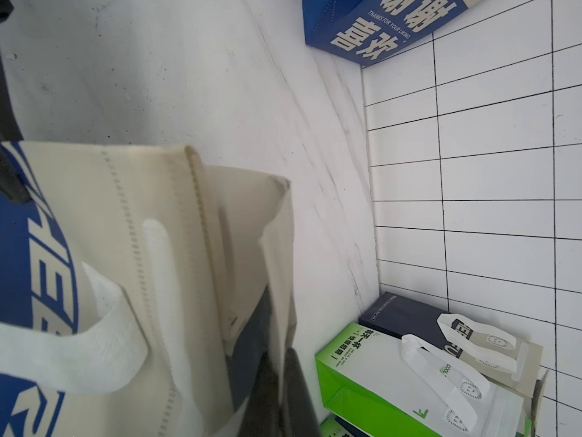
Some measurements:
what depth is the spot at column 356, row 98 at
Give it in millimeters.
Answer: It's about 598 millimeters away.
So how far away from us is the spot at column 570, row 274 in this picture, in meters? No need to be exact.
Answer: 0.47 meters.
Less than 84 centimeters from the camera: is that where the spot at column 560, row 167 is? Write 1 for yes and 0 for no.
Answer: 1
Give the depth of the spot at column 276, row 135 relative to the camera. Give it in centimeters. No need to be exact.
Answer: Roughly 45 centimeters from the viewpoint.
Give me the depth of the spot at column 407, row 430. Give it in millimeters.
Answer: Maybe 406 millimeters.
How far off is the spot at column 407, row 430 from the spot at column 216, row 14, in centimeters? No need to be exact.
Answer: Around 59 centimeters, point to point.
